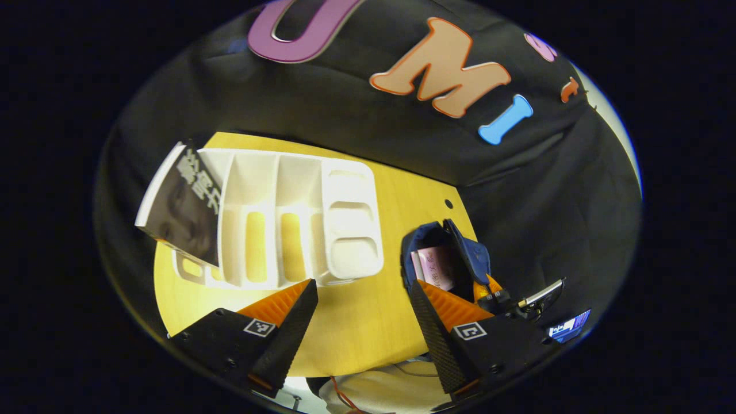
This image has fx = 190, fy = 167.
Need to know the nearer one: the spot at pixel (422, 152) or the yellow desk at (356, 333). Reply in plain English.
The yellow desk at (356, 333) is the nearer one.

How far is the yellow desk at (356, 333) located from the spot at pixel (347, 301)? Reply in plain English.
The distance is about 103 mm.

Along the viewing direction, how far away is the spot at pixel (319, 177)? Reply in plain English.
Maybe 352 mm.

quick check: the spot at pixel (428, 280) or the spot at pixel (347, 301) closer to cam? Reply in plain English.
Going with the spot at pixel (347, 301).

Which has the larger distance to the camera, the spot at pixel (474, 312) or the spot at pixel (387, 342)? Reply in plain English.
the spot at pixel (387, 342)

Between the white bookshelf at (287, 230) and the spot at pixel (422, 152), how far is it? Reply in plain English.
Estimated: 551 mm.

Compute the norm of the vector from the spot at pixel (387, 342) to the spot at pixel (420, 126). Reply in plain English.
Approximately 725 mm.

